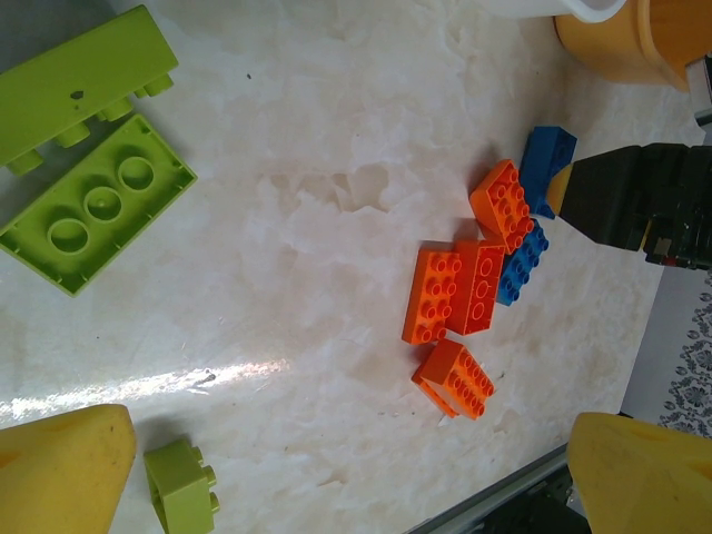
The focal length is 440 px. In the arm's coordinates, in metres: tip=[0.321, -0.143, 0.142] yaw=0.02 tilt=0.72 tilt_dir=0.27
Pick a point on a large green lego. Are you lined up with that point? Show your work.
Large green lego: at (72, 230)
Going straight down, the gripper lands at: (160, 284)
Offset right in the picture: about -0.030 m
Offset up in the picture: about 0.029 m
Picture right, in the arm's axes = (cos(yaw), sin(yaw)) = (cos(0.02), sin(0.02)) = (1.000, 0.020)
Picture up, in the arm's axes = (-sin(yaw), cos(yaw)) = (-0.020, 1.000)
Move = offset right * picture right + offset up * picture up = -0.030 * (1.000, 0.020) + 0.029 * (-0.020, 1.000) = (-0.031, 0.028) m
Goal = tip + move = (0.321, -0.143) + (-0.031, 0.028) = (0.290, -0.115) m
Length of the move = sqrt((-0.031)^2 + 0.028^2) = 0.042 m
Lined up (within 0.02 m)? 0.042 >= 0.02, so no
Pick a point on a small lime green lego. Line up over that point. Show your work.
Small lime green lego: at (184, 501)
Going straight down, the gripper lands at: (160, 284)
Offset right in the picture: about -0.010 m, ignoring height (the point only appears right of the landing spot because of the viewpoint)
Offset up in the picture: about -0.089 m
Picture right, in the arm's axes = (cos(yaw), sin(yaw)) = (cos(0.02), sin(0.02)) = (1.000, 0.020)
Picture up, in the arm's axes = (-sin(yaw), cos(yaw)) = (-0.020, 1.000)
Move = offset right * picture right + offset up * picture up = -0.010 * (1.000, 0.020) + (-0.089) * (-0.020, 1.000) = (-0.008, -0.089) m
Goal = tip + move = (0.321, -0.143) + (-0.008, -0.089) = (0.313, -0.232) m
Length of the move = sqrt((-0.008)^2 + (-0.089)^2) = 0.089 m
Lined up already (within 0.02 m)? 0.089 >= 0.02, so no
